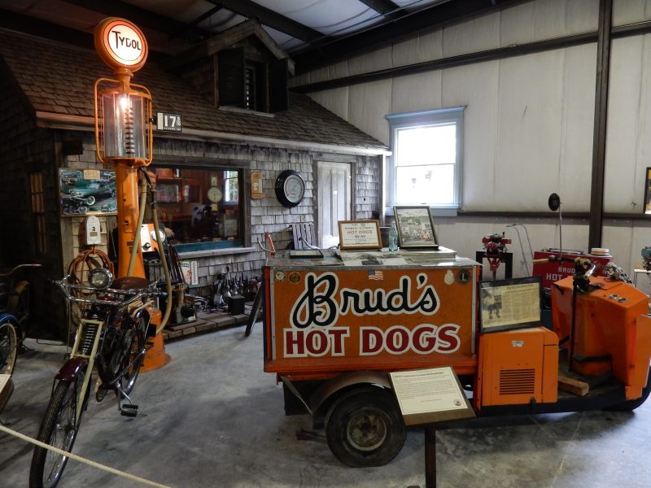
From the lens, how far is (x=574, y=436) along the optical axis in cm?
328

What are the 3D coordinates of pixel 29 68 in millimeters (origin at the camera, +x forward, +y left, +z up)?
(5754, 3877, 2299)

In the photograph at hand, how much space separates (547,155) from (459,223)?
2.02m

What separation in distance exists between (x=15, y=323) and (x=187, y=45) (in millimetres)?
6863

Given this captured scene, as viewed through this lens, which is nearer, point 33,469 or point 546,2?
point 33,469

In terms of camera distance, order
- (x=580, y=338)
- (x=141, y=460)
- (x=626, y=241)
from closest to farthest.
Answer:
(x=141, y=460)
(x=580, y=338)
(x=626, y=241)

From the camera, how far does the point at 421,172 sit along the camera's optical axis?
9586 mm

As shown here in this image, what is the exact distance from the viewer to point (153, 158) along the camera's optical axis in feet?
20.1

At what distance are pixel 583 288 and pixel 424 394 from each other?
76.2 inches

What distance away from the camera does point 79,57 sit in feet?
22.8

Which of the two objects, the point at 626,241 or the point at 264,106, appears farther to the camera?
the point at 264,106

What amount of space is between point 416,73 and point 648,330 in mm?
7472

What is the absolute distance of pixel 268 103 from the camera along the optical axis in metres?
8.47

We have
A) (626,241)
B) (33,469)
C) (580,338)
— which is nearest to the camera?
(33,469)

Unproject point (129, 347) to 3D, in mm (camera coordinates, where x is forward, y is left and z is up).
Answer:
(3637, 1621, -860)

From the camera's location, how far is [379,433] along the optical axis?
2992 mm

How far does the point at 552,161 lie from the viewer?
25.4 ft

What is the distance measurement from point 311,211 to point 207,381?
474 centimetres

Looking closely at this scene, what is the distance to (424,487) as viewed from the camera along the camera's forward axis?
2.71 meters

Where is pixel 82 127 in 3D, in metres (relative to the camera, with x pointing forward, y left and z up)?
(5.12, 2.84, 1.36)

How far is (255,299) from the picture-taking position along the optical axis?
5.96 m

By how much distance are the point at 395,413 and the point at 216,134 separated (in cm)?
502

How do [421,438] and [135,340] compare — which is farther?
[135,340]
